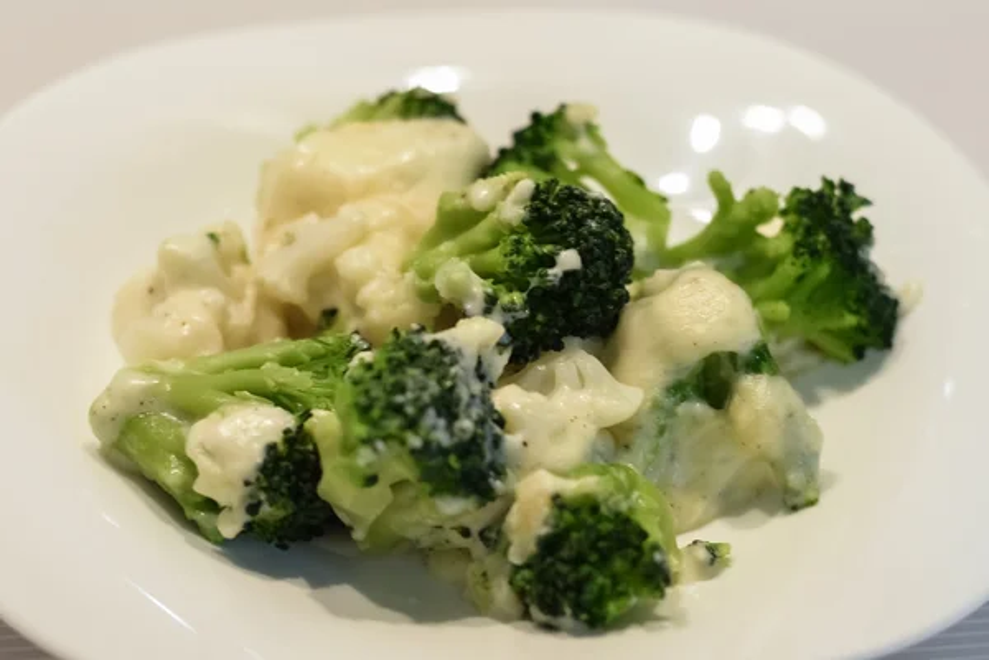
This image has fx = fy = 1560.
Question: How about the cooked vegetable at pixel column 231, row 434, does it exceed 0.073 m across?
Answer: nope

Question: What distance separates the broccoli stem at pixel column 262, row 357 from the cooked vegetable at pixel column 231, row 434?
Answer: Around 2.8 cm, point to point.

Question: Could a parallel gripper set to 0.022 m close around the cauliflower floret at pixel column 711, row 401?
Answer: nope

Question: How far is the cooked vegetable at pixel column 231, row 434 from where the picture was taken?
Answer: Roughly 32.9 cm.

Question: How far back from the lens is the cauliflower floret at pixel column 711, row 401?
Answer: Close to 35.9 cm.

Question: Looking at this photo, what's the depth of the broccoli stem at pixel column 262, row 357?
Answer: 35.3 cm or so.

